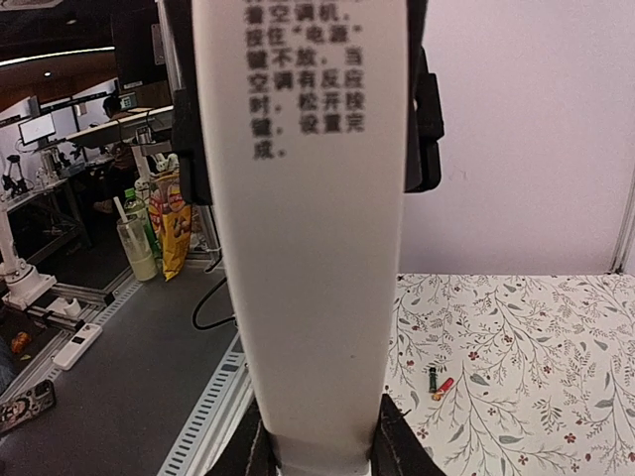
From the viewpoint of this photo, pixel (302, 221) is 0.052 metres away.
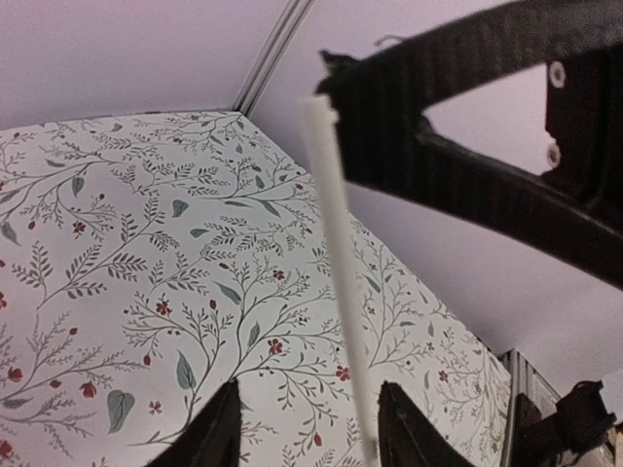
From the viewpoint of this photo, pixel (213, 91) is 0.565 metres away.
